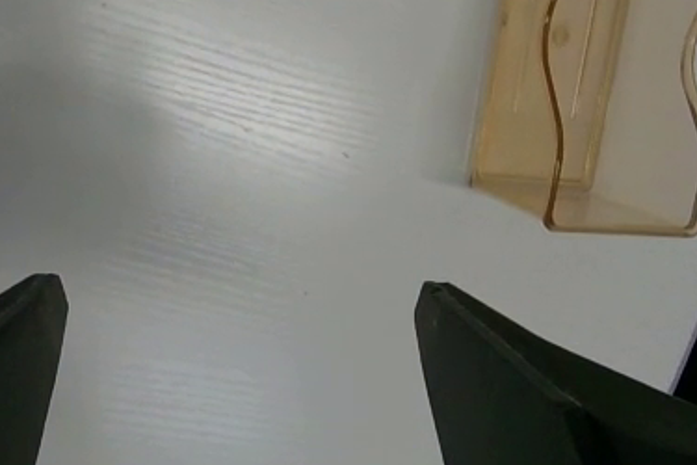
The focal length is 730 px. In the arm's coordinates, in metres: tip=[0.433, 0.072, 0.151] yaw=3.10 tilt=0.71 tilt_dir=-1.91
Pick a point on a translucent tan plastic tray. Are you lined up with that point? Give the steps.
Translucent tan plastic tray: at (625, 21)
Spot straight below the gripper: (140, 172)
Offset right in the picture: about 0.235 m
Offset up in the picture: about 0.064 m
Picture right, in the arm's axes = (cos(yaw), sin(yaw)) = (cos(3.10), sin(3.10)) = (-0.999, 0.042)
Picture up, in the arm's axes = (-sin(yaw), cos(yaw)) = (-0.042, -0.999)
Move = offset right * picture right + offset up * picture up = 0.235 * (-0.999, 0.042) + 0.064 * (-0.042, -0.999) = (-0.237, -0.054) m
Goal = tip + move = (0.433, 0.072) + (-0.237, -0.054) = (0.196, 0.018) m
Distance to move = sqrt((-0.237)^2 + (-0.054)^2) = 0.243 m
Lined up (within 0.02 m)? 0.243 >= 0.02, so no
